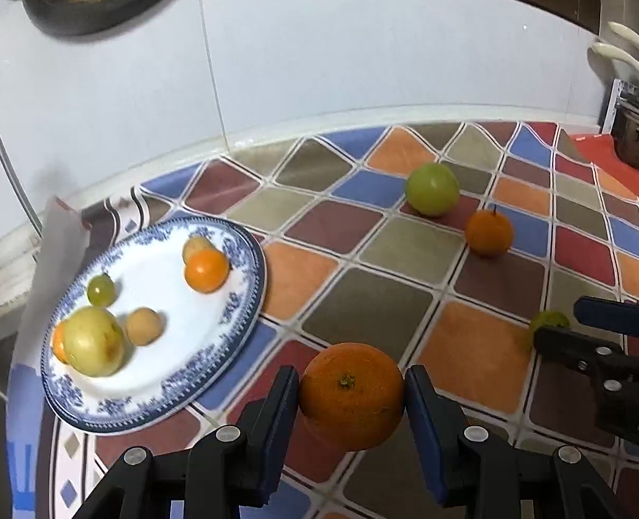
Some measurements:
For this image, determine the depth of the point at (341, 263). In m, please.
0.249
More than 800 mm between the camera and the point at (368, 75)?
No
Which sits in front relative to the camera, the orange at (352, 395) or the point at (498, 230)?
orange at (352, 395)
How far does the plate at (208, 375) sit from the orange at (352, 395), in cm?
10.4
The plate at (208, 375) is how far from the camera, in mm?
170
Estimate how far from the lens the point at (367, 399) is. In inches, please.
4.0
